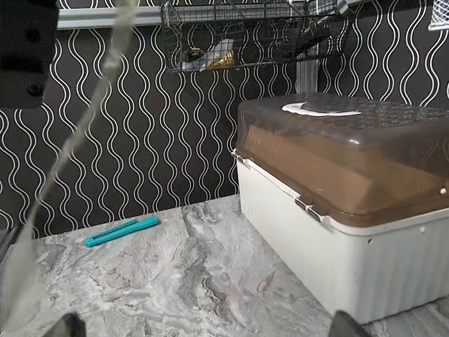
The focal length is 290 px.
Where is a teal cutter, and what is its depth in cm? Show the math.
Location: (133, 226)
Edges: (84, 243), (157, 218)
Span in the image = sqrt((157 - 84)**2 + (243 - 218)**2) = 77 px
True span ~ 14.6 cm
Depth = focal length * true span / span in the image = 290 * 14.6 / 77 = 55.0 cm
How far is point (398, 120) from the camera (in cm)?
30.9
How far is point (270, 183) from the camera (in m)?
0.450
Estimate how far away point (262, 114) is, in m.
0.457
